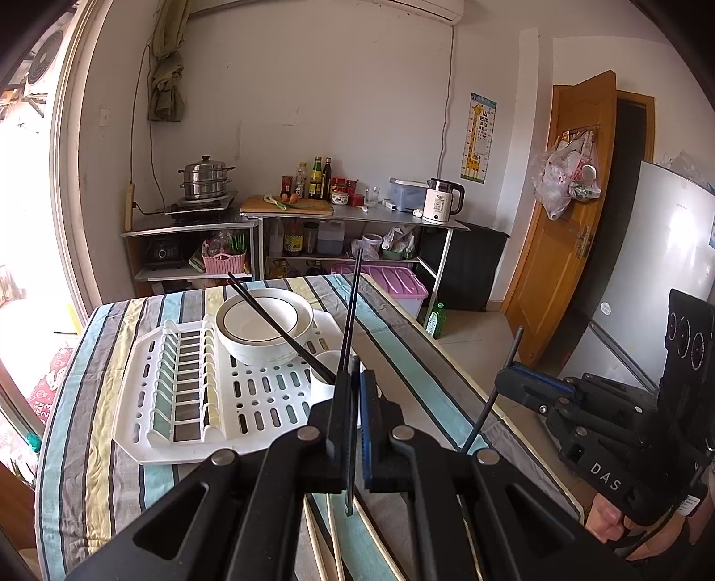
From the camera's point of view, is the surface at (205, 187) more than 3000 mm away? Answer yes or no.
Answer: No.
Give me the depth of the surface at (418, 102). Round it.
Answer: 136 cm.
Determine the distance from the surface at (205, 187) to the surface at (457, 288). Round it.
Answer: 176 cm.
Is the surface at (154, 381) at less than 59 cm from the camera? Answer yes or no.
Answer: Yes.
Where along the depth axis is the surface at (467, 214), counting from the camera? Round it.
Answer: 185 cm.
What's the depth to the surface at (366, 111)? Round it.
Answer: 135 cm.
